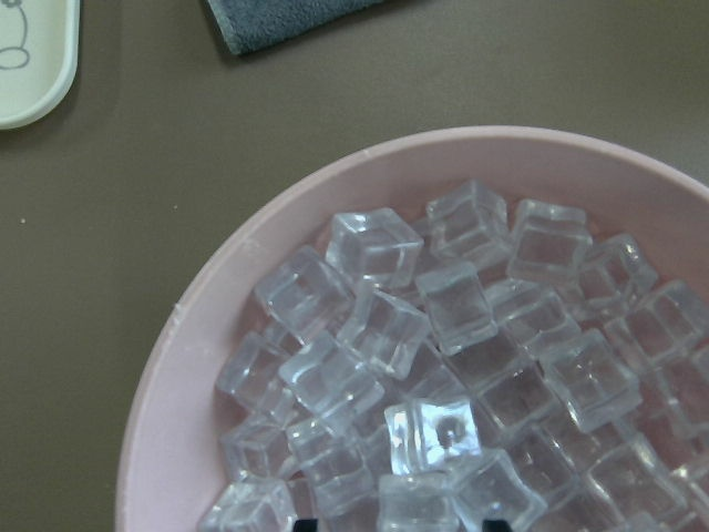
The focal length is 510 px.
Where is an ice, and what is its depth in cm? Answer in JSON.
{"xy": [374, 248], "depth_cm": 16.5}
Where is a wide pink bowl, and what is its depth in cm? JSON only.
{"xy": [171, 476], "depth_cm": 15.0}
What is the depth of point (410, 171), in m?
0.15
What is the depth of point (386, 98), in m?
0.25
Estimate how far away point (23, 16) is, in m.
0.27
